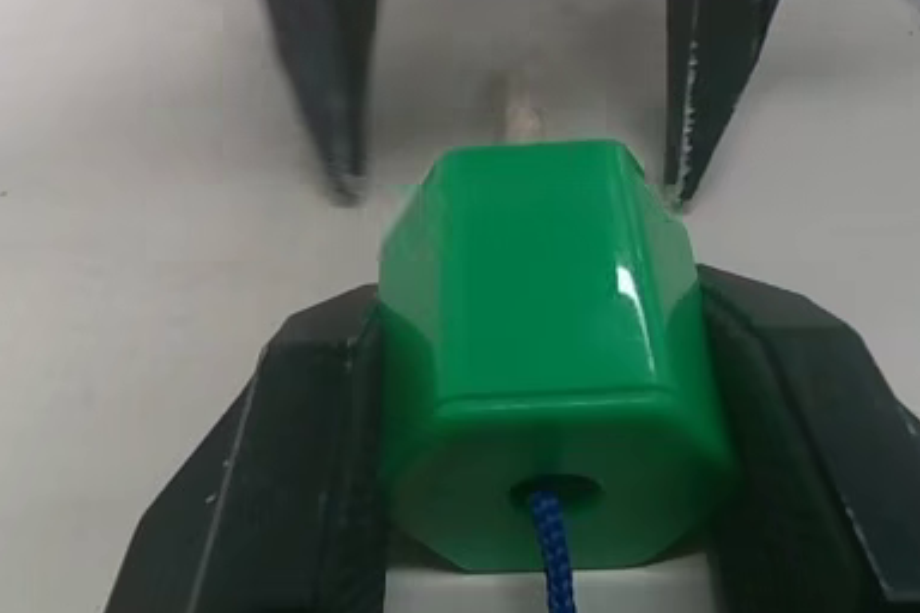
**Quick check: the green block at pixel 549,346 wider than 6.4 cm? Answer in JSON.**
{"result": false}

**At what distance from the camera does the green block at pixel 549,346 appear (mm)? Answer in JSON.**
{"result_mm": 75}

